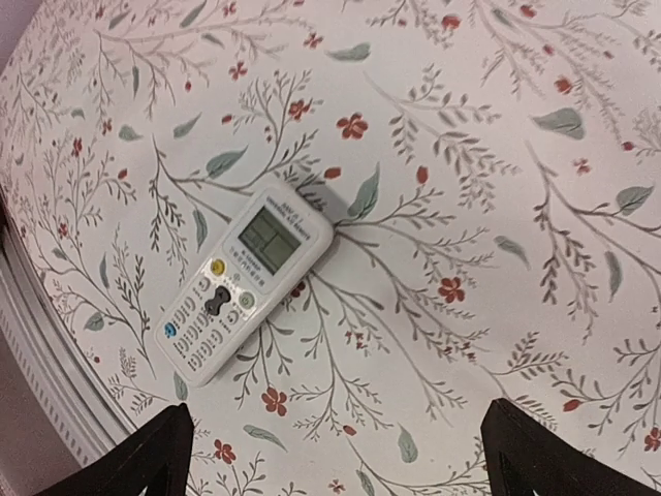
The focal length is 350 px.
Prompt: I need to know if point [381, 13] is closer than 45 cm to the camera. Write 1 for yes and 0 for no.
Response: 1

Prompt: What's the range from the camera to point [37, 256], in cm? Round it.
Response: About 27 cm from the camera.

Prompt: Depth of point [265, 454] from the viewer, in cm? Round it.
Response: Depth: 20 cm.

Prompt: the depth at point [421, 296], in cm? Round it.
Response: 18 cm.

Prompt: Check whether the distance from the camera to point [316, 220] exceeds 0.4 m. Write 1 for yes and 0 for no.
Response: 0

